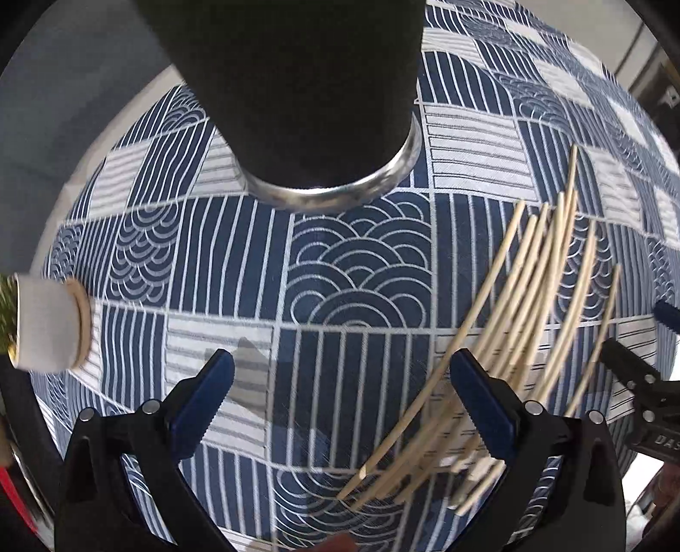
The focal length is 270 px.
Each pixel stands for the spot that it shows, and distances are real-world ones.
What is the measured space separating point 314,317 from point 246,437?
0.076 meters

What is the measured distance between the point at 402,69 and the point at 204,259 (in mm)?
137

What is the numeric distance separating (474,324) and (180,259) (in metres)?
0.168

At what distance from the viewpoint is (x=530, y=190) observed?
12.8cm

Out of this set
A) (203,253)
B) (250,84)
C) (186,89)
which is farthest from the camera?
(186,89)

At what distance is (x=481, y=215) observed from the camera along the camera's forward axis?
0.420 ft

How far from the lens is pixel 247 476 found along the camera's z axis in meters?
0.109

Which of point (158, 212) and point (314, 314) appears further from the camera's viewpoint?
point (158, 212)

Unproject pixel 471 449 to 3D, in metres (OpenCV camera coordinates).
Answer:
(0.067, 0.089, 0.101)

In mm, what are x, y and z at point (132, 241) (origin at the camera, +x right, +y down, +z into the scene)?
(-150, -25, 148)

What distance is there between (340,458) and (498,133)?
0.220 m

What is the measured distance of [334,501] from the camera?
0.103m

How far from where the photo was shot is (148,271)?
0.141 metres

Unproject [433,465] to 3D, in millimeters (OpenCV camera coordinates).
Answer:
(48, 96, 103)

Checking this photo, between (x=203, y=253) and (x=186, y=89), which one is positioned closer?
(x=203, y=253)

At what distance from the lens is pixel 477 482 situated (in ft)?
0.315

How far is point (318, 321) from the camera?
0.409ft

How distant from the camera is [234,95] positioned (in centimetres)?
6.8

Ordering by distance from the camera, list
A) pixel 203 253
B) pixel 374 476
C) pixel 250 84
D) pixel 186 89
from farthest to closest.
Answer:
pixel 186 89 > pixel 203 253 > pixel 374 476 > pixel 250 84

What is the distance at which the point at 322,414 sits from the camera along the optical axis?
0.377 feet

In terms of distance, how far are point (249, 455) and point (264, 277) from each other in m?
0.098

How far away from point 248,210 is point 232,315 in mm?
59

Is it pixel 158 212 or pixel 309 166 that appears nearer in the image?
pixel 309 166
